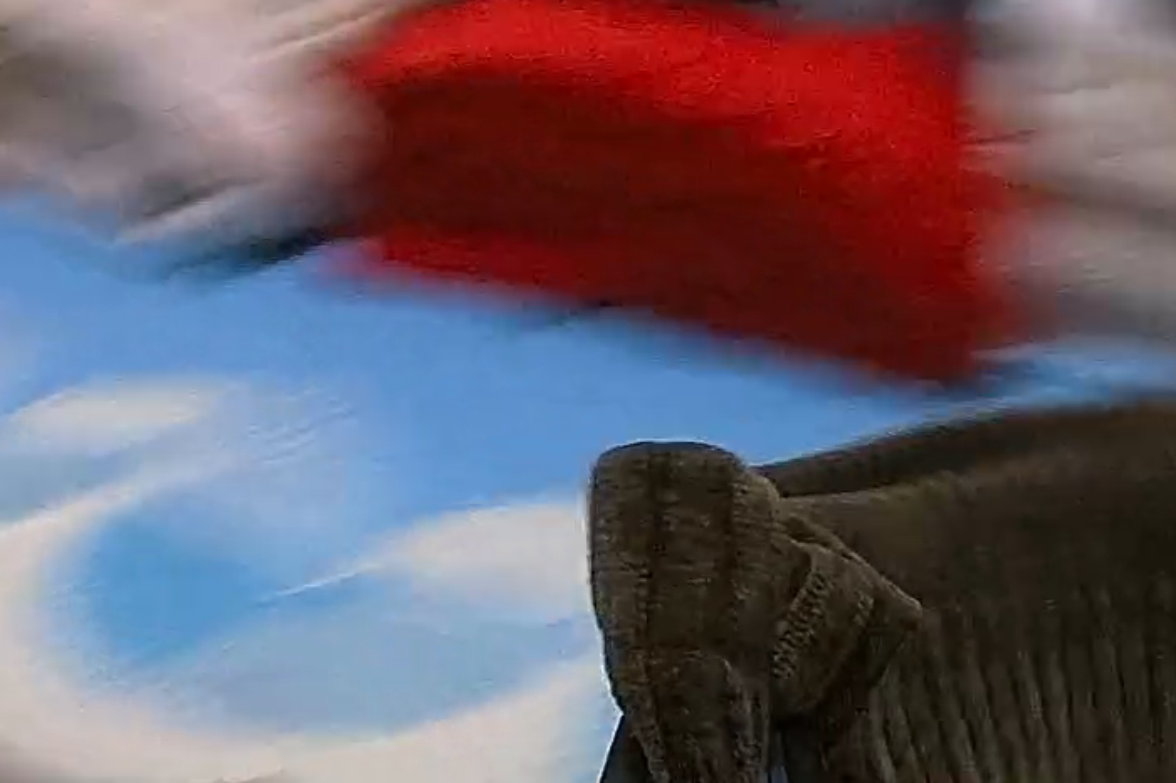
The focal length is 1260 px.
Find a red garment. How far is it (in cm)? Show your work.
Location: (693, 158)
Endpoints: (381, 127), (997, 211)
Apparent span = √((997 - 381)² + (211 - 127)²) = 622 px
True span ≈ 52.6 cm
Depth = focal length × true span / apparent span = 1260 × 52.6 / 622 = 106.6 cm
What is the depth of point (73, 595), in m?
0.598
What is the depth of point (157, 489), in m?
0.714
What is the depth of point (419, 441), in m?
0.823
